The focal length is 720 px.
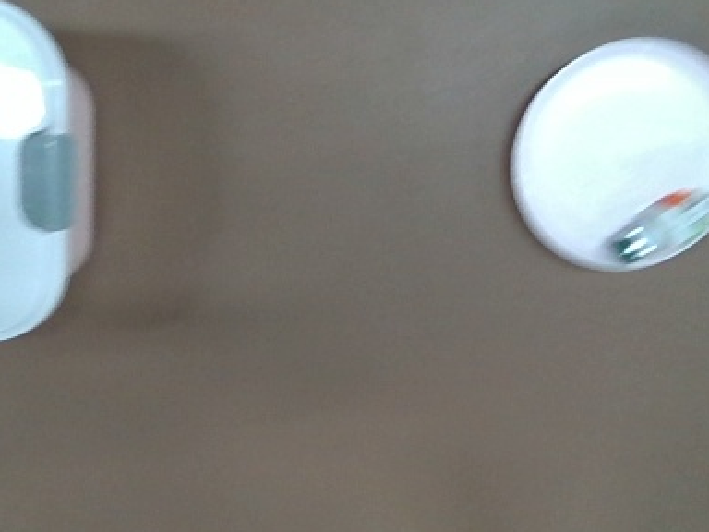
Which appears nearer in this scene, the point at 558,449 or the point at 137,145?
the point at 137,145

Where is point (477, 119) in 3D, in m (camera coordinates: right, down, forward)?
(0.103, -0.124, 0.630)

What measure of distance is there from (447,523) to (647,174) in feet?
1.19

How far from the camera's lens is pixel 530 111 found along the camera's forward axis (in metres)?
0.62

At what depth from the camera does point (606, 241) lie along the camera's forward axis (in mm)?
640

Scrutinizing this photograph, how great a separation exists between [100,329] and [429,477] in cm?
34.0

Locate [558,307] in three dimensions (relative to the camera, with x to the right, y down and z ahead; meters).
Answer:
(0.179, 0.038, 0.654)

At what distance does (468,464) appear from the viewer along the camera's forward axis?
67.4 centimetres

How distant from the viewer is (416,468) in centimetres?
67.3

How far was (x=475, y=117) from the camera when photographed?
63.0 centimetres

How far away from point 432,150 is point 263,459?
32.5 centimetres

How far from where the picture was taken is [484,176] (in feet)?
2.09

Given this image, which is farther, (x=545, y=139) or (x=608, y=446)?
(x=608, y=446)

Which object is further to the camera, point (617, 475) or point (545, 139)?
point (617, 475)

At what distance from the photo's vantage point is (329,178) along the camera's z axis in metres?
0.64

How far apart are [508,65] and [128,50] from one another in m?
0.33

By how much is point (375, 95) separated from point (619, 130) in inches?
8.11

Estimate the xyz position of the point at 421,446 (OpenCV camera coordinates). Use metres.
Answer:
(0.062, 0.169, 0.671)

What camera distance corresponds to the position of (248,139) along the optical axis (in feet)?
2.07

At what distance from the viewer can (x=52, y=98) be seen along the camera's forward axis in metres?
0.47

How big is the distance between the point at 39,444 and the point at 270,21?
1.484 ft
